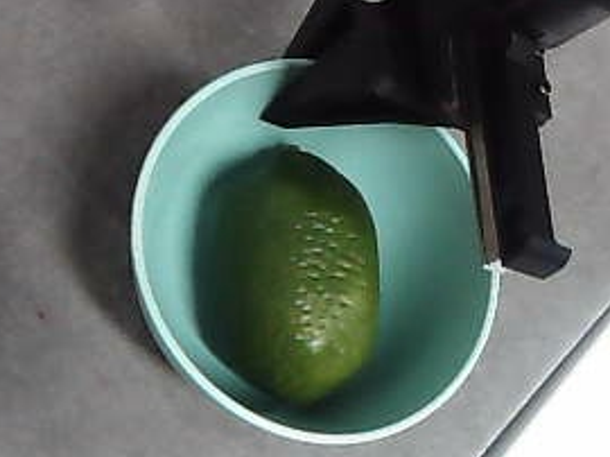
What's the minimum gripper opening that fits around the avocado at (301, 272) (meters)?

0.053 m

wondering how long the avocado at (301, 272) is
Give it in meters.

0.086 m

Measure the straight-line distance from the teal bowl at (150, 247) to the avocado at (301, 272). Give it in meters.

0.047 m

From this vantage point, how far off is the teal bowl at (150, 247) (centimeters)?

31.6 cm

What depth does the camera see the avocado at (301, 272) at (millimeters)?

317 mm

